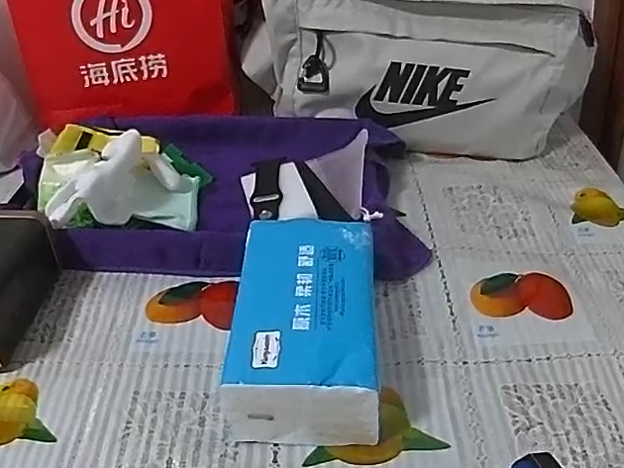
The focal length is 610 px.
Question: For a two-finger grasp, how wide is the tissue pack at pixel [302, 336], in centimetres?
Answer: 8.4 cm

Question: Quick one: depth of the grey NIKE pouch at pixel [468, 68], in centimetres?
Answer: 54.6 cm

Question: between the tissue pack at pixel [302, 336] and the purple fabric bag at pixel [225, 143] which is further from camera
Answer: the purple fabric bag

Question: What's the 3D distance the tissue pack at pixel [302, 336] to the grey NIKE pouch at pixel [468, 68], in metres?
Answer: 0.363 m

